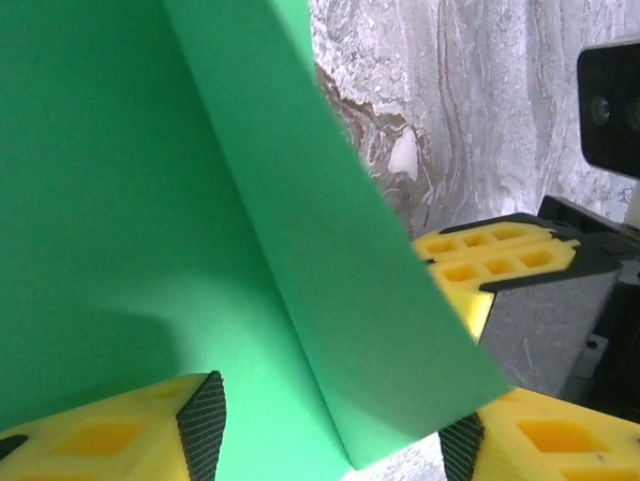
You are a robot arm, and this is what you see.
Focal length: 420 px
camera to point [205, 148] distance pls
Roughly 9.1 centimeters from the viewpoint.
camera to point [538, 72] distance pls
Roughly 25.2 centimeters from the viewpoint.
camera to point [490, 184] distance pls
Roughly 22.6 centimeters from the viewpoint.
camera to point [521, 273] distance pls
Roughly 12.2 centimeters from the viewpoint.
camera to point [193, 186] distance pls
Roughly 9.1 centimeters from the viewpoint.
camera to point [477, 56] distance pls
Roughly 18.4 centimeters from the viewpoint.
